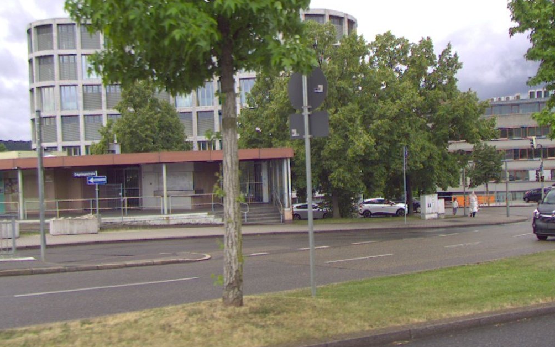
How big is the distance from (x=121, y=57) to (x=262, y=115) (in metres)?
28.5

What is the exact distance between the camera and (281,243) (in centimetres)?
1801

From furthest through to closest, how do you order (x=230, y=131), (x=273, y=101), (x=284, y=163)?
1. (x=273, y=101)
2. (x=284, y=163)
3. (x=230, y=131)

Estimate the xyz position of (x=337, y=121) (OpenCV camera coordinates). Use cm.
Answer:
(331, -278, 3075)

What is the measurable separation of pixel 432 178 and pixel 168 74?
31111 millimetres

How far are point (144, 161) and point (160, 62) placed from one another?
2567 cm

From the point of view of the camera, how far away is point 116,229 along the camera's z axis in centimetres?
2176

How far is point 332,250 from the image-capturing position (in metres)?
15.8

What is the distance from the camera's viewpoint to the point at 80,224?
21.7 metres

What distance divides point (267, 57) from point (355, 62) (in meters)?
26.3

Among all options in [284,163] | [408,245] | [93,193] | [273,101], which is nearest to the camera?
[408,245]

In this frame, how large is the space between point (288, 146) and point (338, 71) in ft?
22.6

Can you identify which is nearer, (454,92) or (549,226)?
(549,226)

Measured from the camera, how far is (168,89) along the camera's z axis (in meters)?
6.09

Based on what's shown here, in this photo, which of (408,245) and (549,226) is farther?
(549,226)

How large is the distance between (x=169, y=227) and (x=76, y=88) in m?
48.5

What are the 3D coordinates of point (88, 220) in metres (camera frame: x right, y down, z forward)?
(-7.77, 1.86, 21.90)

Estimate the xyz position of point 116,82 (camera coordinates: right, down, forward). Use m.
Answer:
(-1.76, -0.96, 5.83)

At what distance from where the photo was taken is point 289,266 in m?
11.8

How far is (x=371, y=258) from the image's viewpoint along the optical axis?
13.6m

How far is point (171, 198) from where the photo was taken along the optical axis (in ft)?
98.3

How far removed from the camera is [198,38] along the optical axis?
14.3 ft

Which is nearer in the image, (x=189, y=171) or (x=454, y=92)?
(x=189, y=171)
